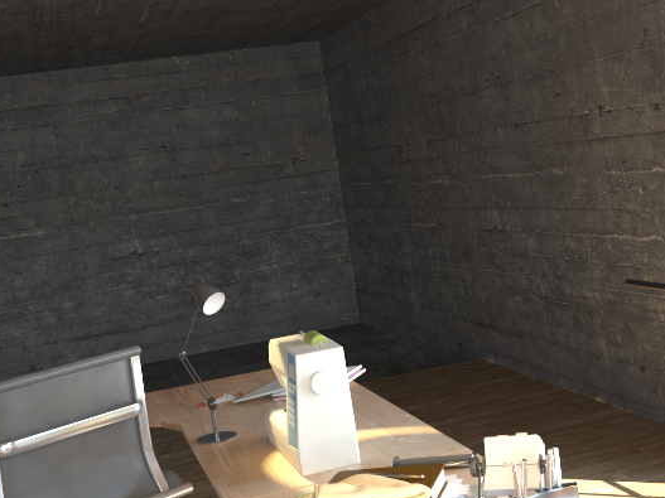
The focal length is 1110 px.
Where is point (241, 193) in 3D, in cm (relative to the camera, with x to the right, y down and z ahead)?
(-80, -50, 992)

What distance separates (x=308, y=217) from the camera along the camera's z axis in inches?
397

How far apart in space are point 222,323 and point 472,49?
13.9ft

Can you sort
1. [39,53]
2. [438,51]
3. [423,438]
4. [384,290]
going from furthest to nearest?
[384,290]
[39,53]
[438,51]
[423,438]

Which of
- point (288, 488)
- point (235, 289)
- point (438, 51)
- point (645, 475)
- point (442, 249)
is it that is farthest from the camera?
point (235, 289)

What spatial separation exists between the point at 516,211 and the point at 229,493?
416 cm

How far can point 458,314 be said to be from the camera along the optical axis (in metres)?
7.62

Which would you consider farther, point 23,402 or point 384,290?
point 384,290

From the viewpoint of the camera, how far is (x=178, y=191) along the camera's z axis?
9786 mm

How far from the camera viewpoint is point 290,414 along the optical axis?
2.56 metres

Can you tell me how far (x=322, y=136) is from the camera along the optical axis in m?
10.1

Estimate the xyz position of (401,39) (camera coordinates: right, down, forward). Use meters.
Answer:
(0.49, -1.49, 7.80)

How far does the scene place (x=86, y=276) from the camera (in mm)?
9625

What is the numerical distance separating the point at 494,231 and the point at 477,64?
101cm

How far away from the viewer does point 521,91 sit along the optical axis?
6007mm

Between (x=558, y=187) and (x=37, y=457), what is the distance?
3.66m

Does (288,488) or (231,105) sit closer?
(288,488)

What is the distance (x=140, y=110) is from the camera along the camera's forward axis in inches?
381

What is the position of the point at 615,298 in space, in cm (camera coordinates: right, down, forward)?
(137, 24, 539)

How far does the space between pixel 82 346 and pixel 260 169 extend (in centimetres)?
214

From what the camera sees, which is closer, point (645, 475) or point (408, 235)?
point (645, 475)

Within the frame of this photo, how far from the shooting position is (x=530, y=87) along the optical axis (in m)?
5.89

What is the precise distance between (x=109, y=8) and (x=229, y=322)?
12.9 ft
